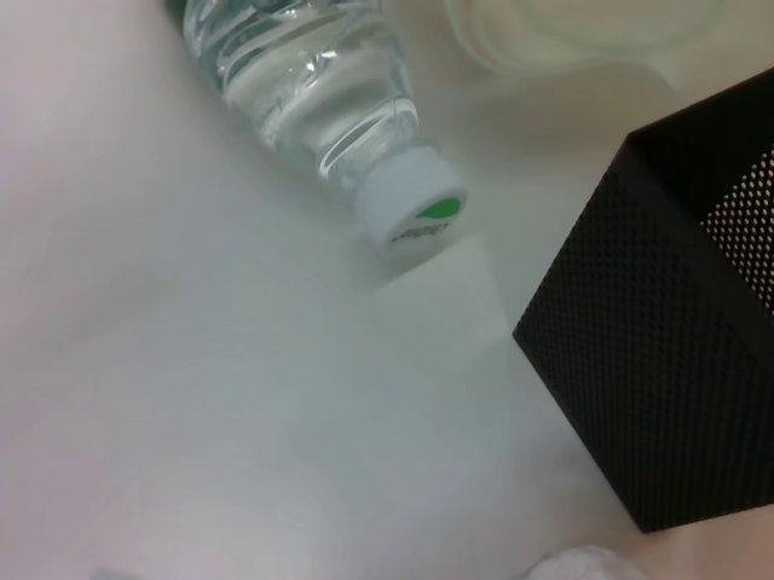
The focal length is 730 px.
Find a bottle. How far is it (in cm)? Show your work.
Pixel: (310, 71)
Endpoints: (262, 141), (407, 72)
Size in pixels = √((407 - 262)² + (141 - 72)²) = 161 px
Physical size ≈ 5.0 cm
Depth = focal length · physical size / size in pixels = 730 · 5.0 / 161 = 22.7 cm
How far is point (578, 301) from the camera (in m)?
0.182
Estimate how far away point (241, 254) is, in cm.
24.4
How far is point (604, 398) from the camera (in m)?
0.195
